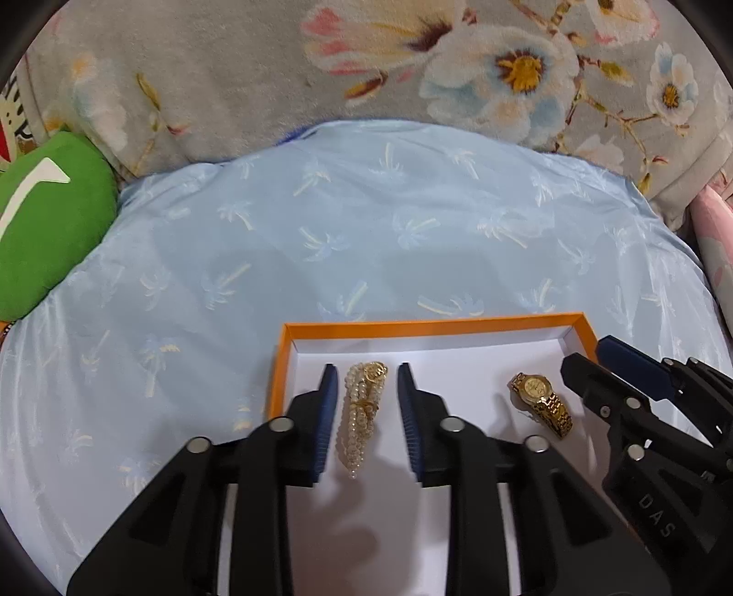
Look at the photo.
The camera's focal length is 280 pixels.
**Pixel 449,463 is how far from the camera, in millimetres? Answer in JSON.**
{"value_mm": 65}

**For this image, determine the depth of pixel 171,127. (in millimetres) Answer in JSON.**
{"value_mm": 265}

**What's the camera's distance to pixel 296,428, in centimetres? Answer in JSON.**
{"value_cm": 7.7}

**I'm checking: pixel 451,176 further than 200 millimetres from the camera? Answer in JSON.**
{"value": true}

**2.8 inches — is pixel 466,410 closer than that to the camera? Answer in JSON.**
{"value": false}

